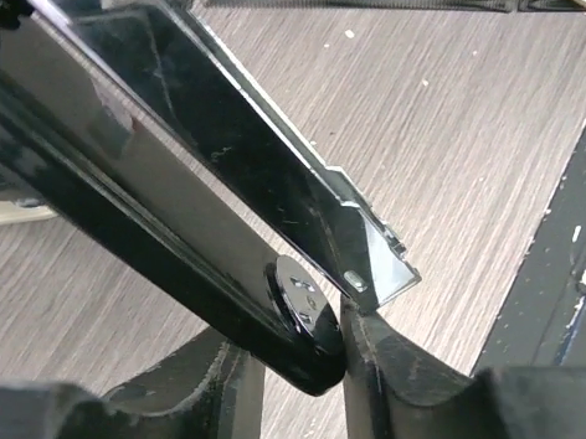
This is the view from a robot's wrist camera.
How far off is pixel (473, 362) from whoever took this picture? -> 12.7 in
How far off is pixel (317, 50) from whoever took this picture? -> 12.6 in
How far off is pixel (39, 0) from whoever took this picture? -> 2.7 in
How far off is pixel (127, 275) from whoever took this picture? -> 10.8 in
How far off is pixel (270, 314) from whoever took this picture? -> 3.9 in
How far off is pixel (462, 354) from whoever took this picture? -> 12.6 in
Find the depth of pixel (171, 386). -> 2.9 in
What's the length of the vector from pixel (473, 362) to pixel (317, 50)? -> 9.2 in
